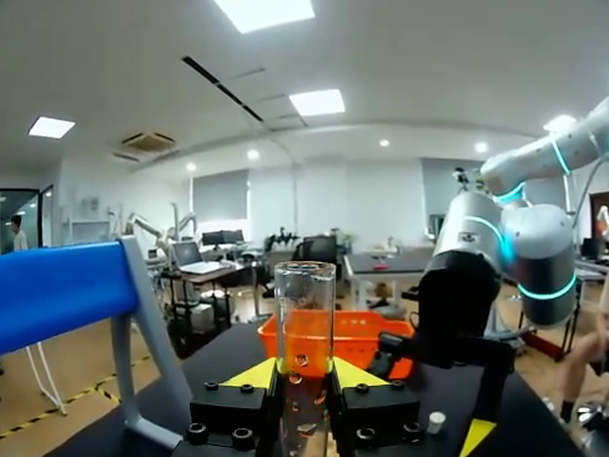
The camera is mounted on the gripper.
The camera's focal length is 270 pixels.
Does the gap between the lens and the spot at <301, 114> exceed 8 m? Answer yes or no. -> No.
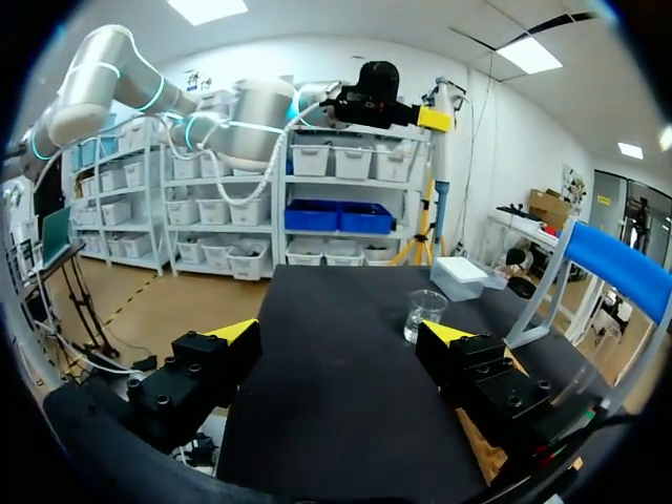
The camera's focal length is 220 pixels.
Does the gap between the lens and the spot at <248, 276> exceed 0.9 m? Answer yes or no. -> Yes.
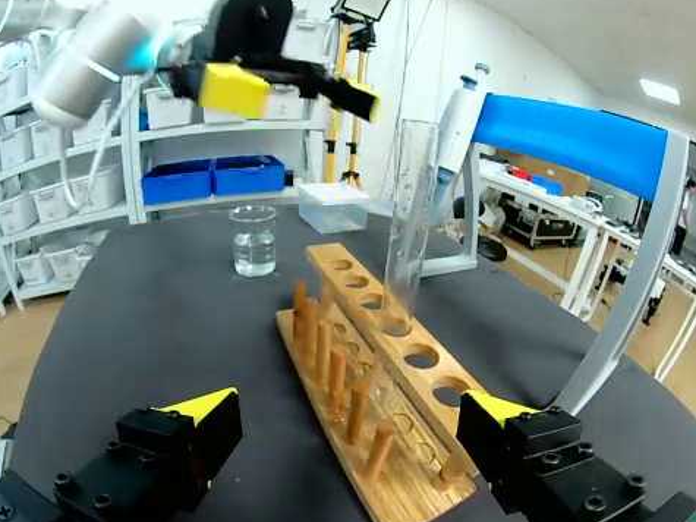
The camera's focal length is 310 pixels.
Does the gap between the lens and the spot at <97, 254> exceed 0.28 m? Answer yes or no. -> Yes.
